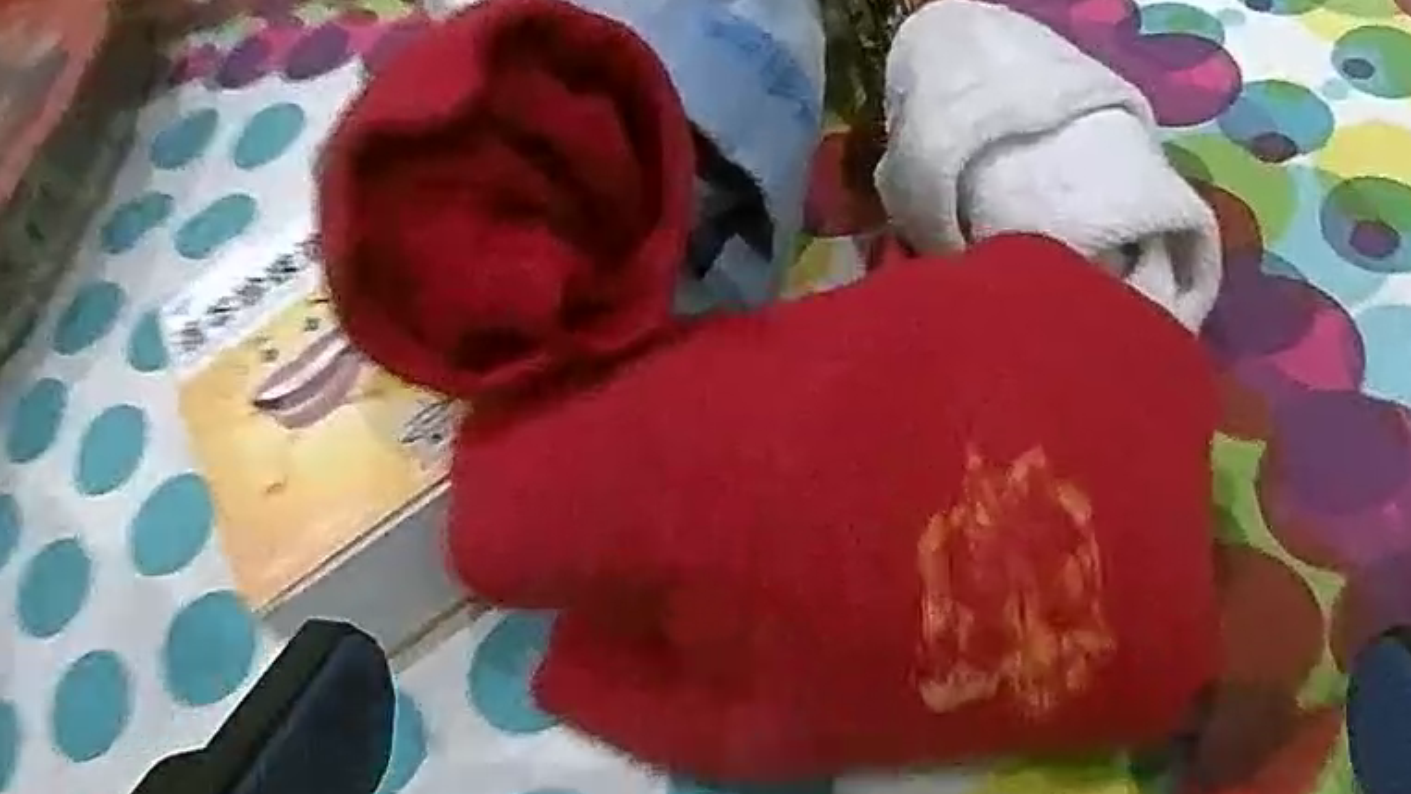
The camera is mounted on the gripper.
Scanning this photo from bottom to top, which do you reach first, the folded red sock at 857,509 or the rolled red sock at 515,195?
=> the folded red sock
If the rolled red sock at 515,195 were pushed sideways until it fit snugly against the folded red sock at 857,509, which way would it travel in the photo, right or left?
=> right
